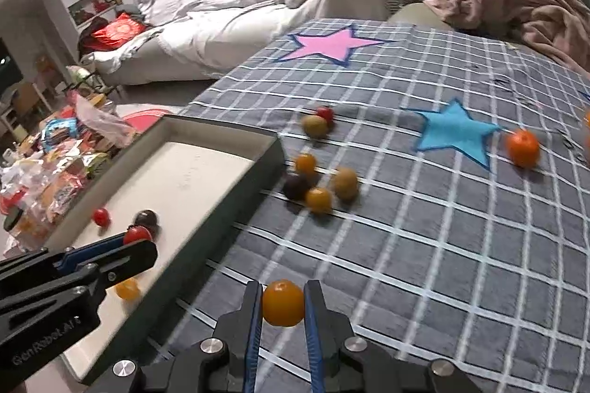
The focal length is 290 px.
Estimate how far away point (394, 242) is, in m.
0.210
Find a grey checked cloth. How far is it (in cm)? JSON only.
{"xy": [508, 275], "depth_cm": 16.5}
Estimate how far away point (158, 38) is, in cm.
147.0
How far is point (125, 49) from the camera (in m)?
1.753
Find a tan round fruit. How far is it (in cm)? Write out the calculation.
Location: (344, 180)
Opposite edges: (345, 167), (345, 201)
Size in pixels = 201 - 167 = 34 px
Actual size ~ 2.9 cm
Distance from the camera = focal length * actual size / size in pixels = 290 * 2.9 / 34 = 24.7 cm
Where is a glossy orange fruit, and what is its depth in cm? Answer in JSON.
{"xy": [281, 298], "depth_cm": 10.8}
